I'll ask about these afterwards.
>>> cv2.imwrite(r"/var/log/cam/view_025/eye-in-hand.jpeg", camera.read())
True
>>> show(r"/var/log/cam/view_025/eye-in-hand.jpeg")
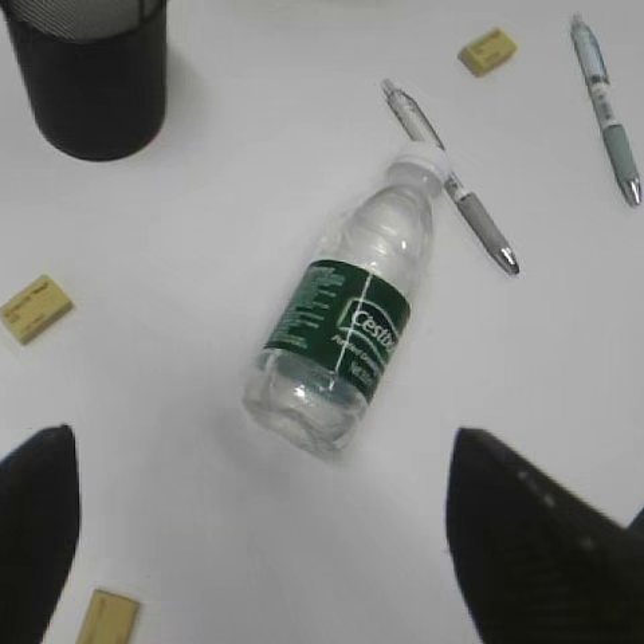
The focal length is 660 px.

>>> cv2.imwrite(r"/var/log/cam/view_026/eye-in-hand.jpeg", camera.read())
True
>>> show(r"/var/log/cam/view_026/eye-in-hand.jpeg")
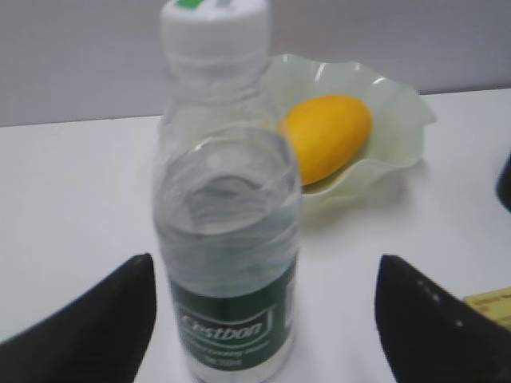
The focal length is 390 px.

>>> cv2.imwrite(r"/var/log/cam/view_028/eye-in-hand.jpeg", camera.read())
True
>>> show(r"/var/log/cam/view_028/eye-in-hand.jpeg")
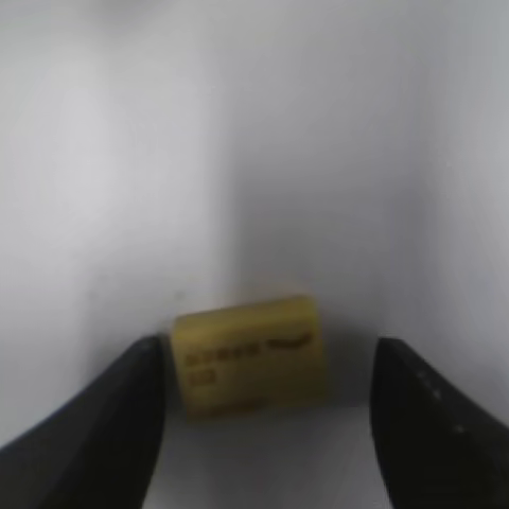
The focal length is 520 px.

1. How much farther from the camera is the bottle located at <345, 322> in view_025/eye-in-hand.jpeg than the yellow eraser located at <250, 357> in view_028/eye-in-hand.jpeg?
17.8 cm
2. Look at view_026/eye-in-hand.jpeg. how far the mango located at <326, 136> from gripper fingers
~23.7 cm
